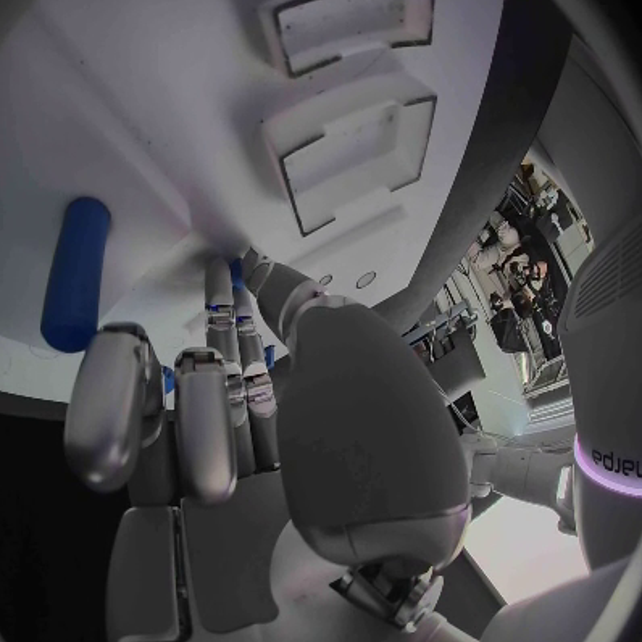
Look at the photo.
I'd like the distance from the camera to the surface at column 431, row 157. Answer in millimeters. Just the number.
122
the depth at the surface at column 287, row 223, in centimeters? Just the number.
11.9
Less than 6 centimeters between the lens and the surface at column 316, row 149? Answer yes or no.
no
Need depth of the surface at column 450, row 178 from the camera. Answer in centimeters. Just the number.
14.8
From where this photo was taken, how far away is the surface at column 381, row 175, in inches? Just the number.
4.0
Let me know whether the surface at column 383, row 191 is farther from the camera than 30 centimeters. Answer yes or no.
no
